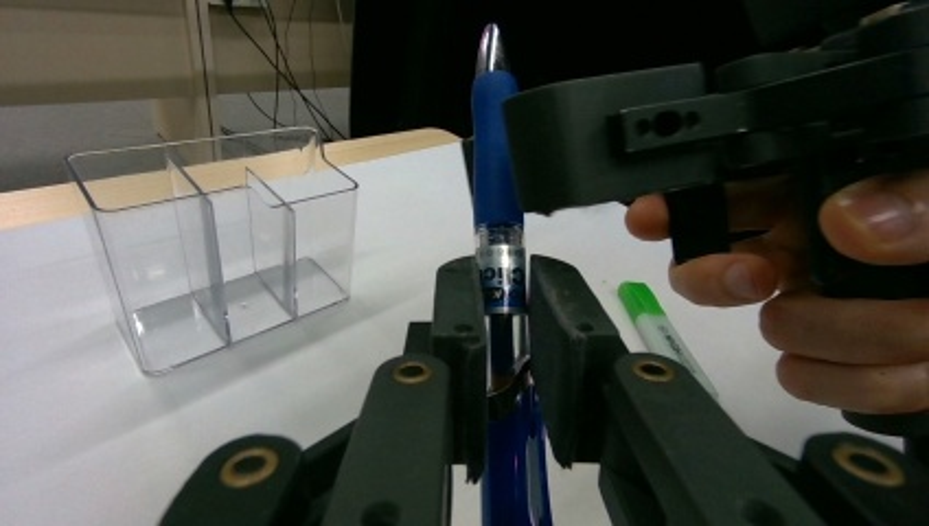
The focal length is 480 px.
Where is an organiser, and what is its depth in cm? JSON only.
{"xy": [224, 211], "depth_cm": 22.7}
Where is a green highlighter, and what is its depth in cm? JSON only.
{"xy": [662, 340], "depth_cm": 32.9}
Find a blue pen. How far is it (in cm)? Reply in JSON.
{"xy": [513, 483], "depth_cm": 8.5}
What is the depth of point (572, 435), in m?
0.07
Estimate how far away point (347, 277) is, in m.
0.32
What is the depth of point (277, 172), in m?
0.30
